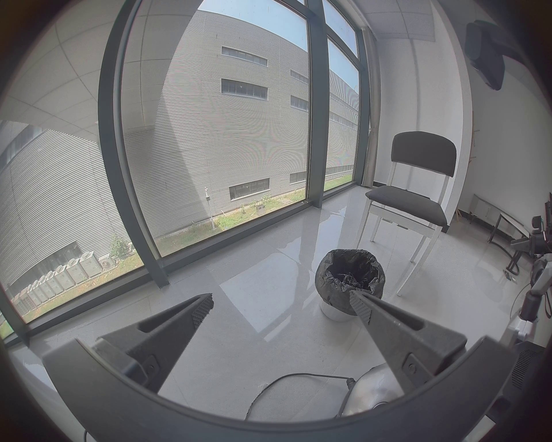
Input: Please report the distance between the lens and point (358, 350).
A) 39.7 centimeters
B) 21.5 centimeters
Output: A) 39.7 centimeters
Input: How far away does point (343, 259) sit from the point where this was shot?
A) 53.7 centimeters
B) 25.5 centimeters
Output: A) 53.7 centimeters
Input: Any idea how far point (358, 350) is from point (343, 259)?
A) 15.5 centimeters
B) 23.5 centimeters
C) 10.2 centimeters
D) 35.7 centimeters
Output: D) 35.7 centimeters
